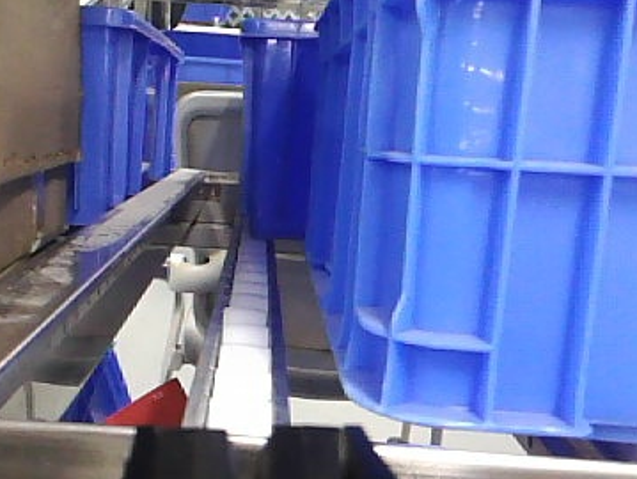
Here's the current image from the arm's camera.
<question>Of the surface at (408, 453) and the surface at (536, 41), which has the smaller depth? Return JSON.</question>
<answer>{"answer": "surface at (408, 453)"}</answer>
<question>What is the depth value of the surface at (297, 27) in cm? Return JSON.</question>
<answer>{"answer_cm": 67.3}</answer>
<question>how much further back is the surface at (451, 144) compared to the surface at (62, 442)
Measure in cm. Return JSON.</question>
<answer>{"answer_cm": 6.5}</answer>
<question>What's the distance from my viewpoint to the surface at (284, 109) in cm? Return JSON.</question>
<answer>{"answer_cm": 67.4}</answer>
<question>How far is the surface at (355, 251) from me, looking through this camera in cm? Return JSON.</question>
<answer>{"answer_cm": 32.4}</answer>
